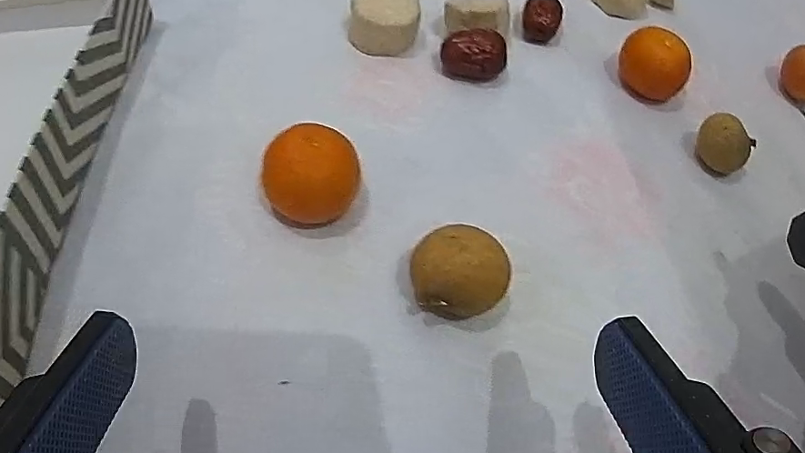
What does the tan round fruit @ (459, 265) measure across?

about 2.8 centimetres

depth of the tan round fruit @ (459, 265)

about 14.7 centimetres

